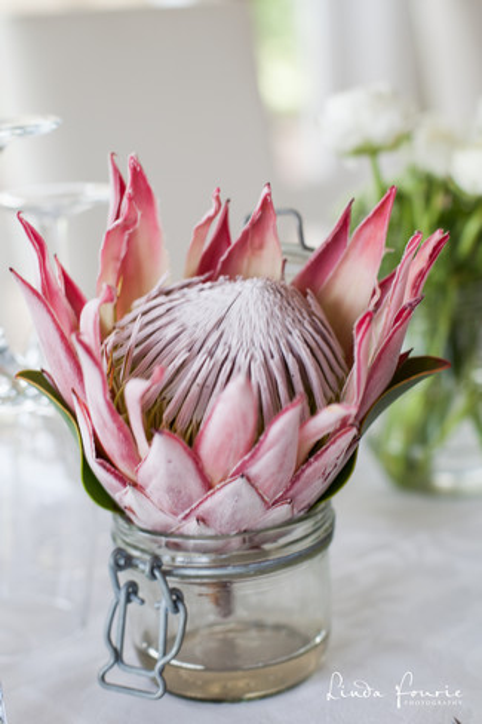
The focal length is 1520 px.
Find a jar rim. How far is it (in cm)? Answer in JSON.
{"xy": [232, 546], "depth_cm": 67.3}
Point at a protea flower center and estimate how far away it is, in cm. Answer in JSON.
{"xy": [226, 349], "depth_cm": 65.8}
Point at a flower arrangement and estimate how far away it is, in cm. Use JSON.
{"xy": [224, 361], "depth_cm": 65.8}
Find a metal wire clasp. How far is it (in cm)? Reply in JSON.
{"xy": [120, 614], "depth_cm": 69.5}
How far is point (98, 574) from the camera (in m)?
0.863
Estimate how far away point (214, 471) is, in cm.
63.9
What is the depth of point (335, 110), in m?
0.924
